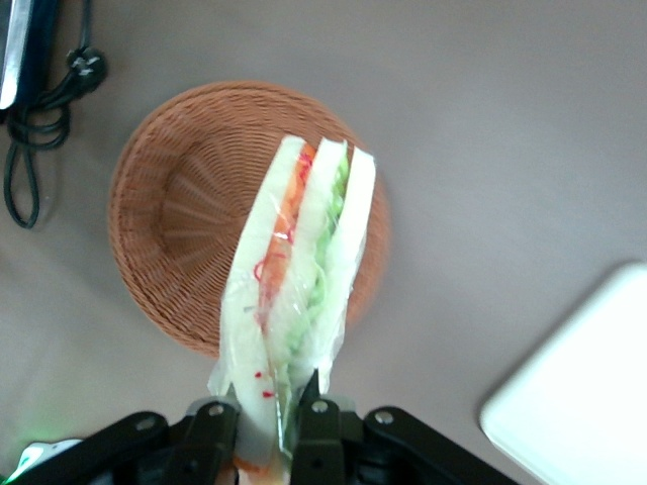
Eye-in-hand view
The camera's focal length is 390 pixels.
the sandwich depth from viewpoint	142 mm.
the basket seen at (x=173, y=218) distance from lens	457 mm.
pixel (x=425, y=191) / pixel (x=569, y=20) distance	211 mm.
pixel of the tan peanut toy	Not in this picture.
